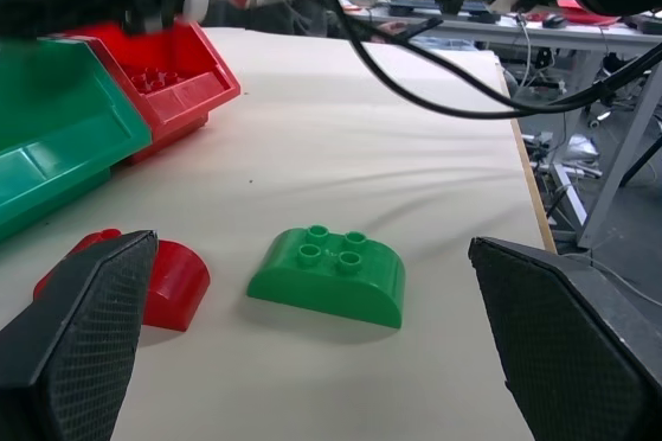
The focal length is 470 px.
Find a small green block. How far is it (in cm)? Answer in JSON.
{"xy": [347, 275], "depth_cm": 17.8}
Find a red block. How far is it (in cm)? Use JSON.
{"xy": [179, 283], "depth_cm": 17.9}
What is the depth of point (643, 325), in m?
0.06
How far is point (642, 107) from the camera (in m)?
1.27
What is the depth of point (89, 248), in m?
0.08
